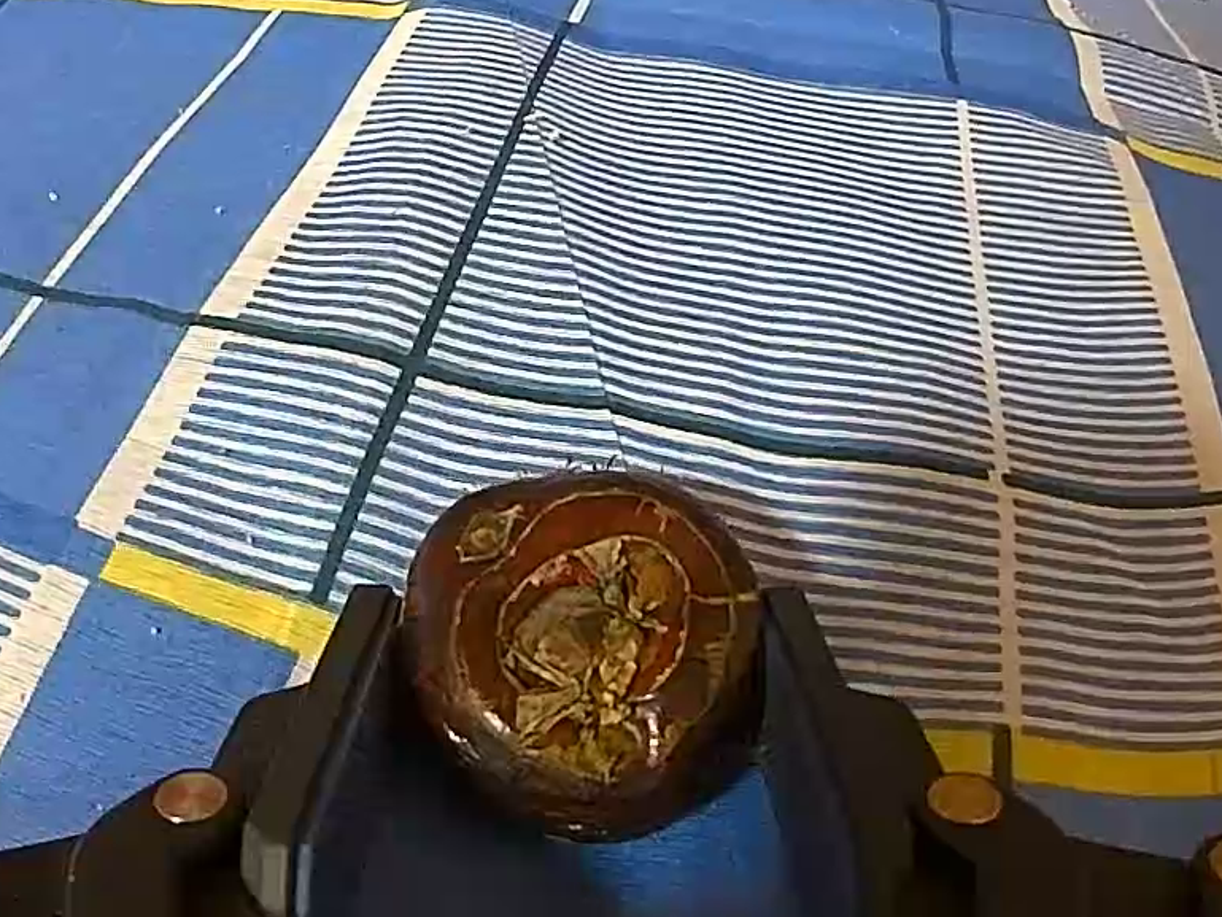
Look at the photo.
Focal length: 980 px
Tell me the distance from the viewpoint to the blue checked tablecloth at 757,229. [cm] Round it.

about 18 centimetres

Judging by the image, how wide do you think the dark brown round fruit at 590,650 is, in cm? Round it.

about 4 centimetres

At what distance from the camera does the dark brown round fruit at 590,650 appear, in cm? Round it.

about 10 centimetres

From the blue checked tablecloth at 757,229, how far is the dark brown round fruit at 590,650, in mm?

about 101 millimetres

